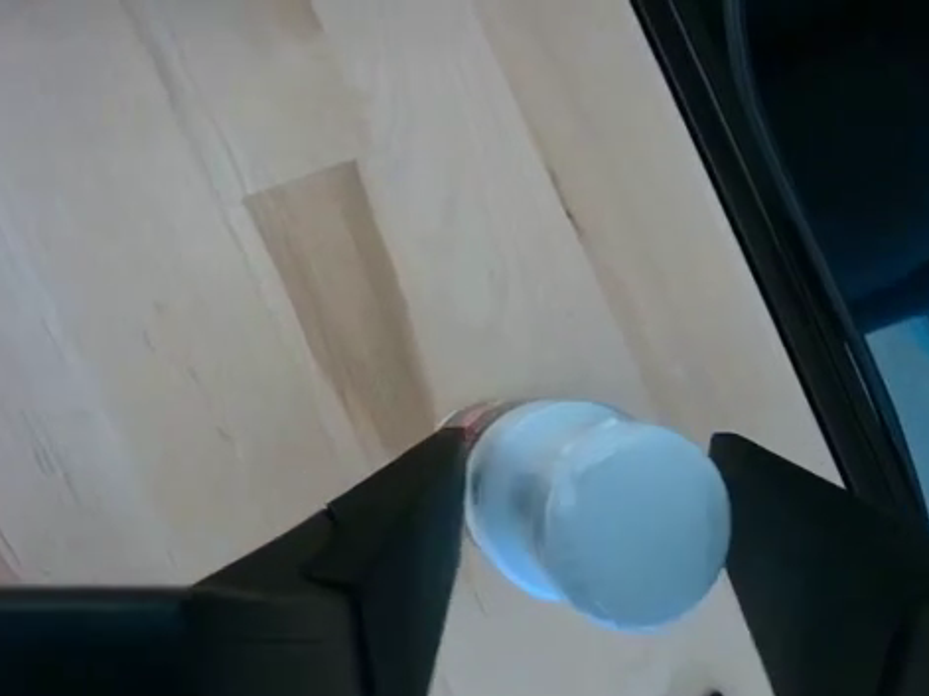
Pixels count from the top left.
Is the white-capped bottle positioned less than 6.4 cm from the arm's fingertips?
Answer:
yes
